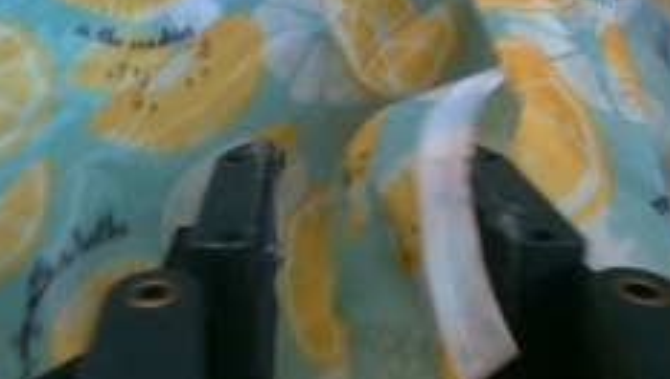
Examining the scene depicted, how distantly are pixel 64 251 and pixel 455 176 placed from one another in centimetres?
9.9

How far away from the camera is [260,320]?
0.259ft

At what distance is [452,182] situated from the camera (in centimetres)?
9.1

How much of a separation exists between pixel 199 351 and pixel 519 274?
3.7 centimetres

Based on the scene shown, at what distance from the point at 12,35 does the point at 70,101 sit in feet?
0.108

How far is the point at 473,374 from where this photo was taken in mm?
78

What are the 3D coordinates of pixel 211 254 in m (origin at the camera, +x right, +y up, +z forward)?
(-0.015, -0.008, 0.074)

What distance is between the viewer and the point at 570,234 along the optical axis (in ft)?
0.249

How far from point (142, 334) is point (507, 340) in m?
0.043

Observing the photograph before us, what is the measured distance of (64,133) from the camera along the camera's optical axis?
16.4 cm

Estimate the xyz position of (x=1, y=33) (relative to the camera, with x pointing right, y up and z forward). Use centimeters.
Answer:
(-10.1, 4.7, 18.2)

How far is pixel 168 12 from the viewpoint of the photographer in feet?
0.642

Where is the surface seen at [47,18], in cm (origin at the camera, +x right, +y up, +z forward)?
(-9.0, 5.3, 18.7)

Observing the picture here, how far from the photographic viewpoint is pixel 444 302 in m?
0.082

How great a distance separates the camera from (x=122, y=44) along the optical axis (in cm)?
18.6

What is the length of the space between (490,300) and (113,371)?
0.150 ft

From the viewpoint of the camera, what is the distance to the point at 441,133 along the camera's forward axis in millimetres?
98
